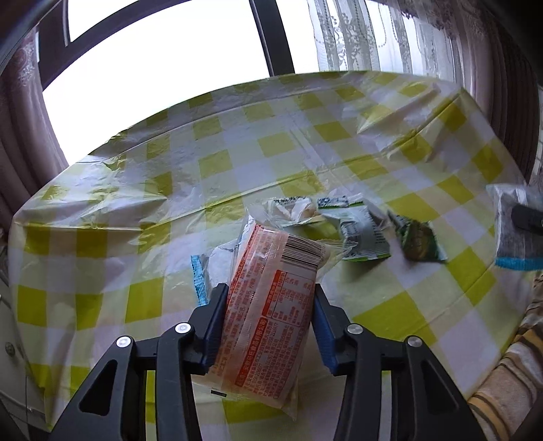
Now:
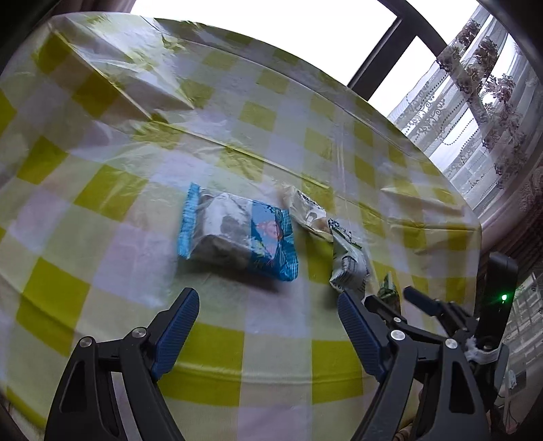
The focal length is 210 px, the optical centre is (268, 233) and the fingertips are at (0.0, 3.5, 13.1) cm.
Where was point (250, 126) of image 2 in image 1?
[214, 177]
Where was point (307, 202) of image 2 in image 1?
[287, 203]
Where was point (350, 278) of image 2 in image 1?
[359, 240]
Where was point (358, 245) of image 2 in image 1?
[358, 202]
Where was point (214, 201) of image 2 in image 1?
[210, 259]
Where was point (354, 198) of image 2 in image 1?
[336, 162]
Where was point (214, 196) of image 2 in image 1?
[209, 255]
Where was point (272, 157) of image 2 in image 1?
[245, 187]
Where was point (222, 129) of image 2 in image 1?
[195, 197]
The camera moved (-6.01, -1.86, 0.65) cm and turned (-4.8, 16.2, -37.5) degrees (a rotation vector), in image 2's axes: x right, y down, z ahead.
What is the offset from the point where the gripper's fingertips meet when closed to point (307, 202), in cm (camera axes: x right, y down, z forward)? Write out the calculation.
Same point in image 1: (287, 203)
Lens distortion: small
With the camera's turn undone = (287, 203) rotated by (4.8, -16.2, 37.5) degrees = (252, 185)
Disparity in x = 252 − 307 = -55 px
Pixels from centre = 252 − 268 = -16 px
Depth = (focal length × move right − pixels from centre × move ahead) ÷ disparity = (210 × (-6.01) − (-16) × 0.65) ÷ (-55) = (-1262.1 − (-10.4)) ÷ (-55) = -1251.7 ÷ (-55) = 22.8 cm
Right of the camera ≈ 4.3 cm
Down from the camera ≈ -3.5 cm
From the fingertips = (right, down, depth) − fingertips = (4.3, -3.5, 22.8) − (0.0, 3.5, 13.1) = (4.3, -7.0, 9.7) cm
Between the fingers? no
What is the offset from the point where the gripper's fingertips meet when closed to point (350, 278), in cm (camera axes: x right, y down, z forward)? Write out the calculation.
Same point in image 1: (359, 240)
Lens distortion: small
With the camera's turn undone = (359, 240) rotated by (4.8, -16.2, 37.5) degrees = (282, 256)
Disparity in x = 282 − 350 = -68 px
Pixels from centre = 282 − 268 = 14 px
Depth = (focal length × move right − pixels from centre × move ahead) ÷ disparity = (210 × (-6.01) − 14 × 0.65) ÷ (-68) = (-1262.1 − 9.1) ÷ (-68) = -1271.2 ÷ (-68) = 18.7 cm
Right of the camera ≈ 7.9 cm
Down from the camera ≈ 4.3 cm
From the fingertips = (right, down, depth) − fingertips = (7.9, 4.3, 18.7) − (0.0, 3.5, 13.1) = (7.9, 0.8, 5.6) cm
Between the fingers? no
